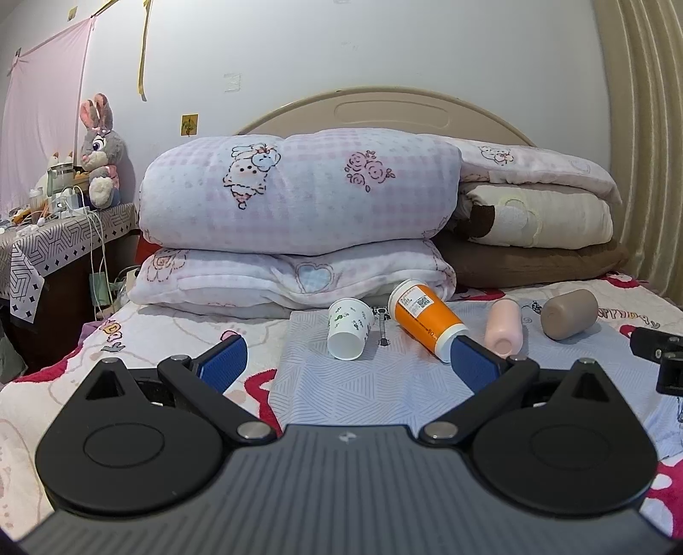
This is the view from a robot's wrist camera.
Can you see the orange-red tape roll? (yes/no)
no

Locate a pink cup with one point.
x=505, y=328

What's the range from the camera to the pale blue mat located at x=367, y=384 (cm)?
39.6 cm

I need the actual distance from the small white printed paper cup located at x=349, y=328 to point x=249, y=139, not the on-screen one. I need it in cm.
43.7 cm

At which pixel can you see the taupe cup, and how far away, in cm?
x=570, y=314, 42.2 cm

